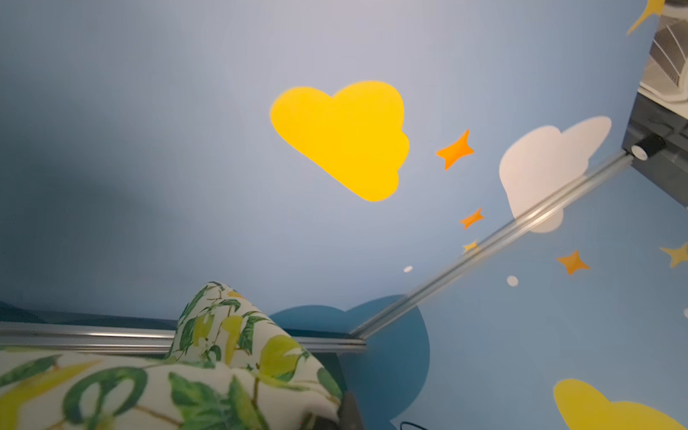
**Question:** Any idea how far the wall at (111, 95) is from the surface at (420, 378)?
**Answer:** 85.8 cm

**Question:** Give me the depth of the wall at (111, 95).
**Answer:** 24.2 cm

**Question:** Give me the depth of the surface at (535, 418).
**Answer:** 62.7 cm

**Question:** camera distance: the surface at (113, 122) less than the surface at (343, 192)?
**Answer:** Yes

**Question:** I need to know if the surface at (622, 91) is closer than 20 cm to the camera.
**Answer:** No

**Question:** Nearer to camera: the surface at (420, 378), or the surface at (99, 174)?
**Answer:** The surface at (99, 174)

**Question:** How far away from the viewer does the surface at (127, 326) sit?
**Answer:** 46.3 cm

